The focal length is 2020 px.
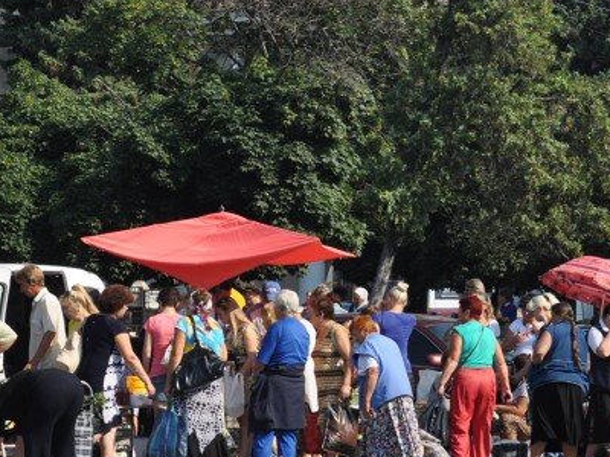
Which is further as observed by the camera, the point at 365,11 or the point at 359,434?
the point at 365,11

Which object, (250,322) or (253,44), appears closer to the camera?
(250,322)

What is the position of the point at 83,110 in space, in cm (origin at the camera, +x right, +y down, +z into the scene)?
(-440, -234, 3985)

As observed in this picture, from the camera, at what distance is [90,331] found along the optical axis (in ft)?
58.6

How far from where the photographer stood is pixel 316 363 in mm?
18963

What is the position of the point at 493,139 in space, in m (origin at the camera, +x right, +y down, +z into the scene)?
(3.58, -1.70, 38.42)

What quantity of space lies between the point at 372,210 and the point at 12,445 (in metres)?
20.1

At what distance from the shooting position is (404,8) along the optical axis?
4373 centimetres

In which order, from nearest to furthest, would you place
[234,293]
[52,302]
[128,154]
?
[52,302], [234,293], [128,154]

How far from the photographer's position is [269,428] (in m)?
17.3

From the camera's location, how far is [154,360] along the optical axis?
19058 millimetres

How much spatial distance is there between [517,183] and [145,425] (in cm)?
1738

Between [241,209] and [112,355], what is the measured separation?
50.8 feet

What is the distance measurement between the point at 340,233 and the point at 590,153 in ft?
25.1

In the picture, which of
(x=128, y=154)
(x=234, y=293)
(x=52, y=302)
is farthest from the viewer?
(x=128, y=154)

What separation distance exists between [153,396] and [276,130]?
53.0 feet

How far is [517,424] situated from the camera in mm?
22910

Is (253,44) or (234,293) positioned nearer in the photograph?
(234,293)

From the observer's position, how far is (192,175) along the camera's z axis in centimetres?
3463

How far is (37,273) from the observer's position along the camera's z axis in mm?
17381

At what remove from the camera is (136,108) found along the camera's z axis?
125 feet

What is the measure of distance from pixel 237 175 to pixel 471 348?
14874 mm

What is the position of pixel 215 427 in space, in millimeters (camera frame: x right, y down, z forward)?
(-763, 1696, 17343)
